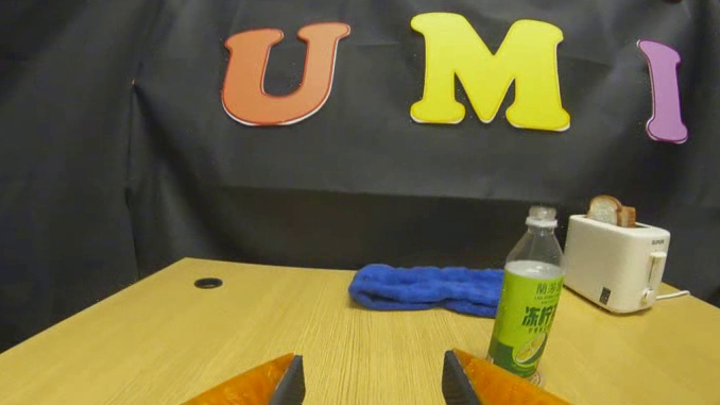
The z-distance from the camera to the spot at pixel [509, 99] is 61.1 cm.
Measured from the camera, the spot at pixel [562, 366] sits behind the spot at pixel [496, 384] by 19.5 cm.
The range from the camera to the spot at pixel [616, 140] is 55.2 cm.
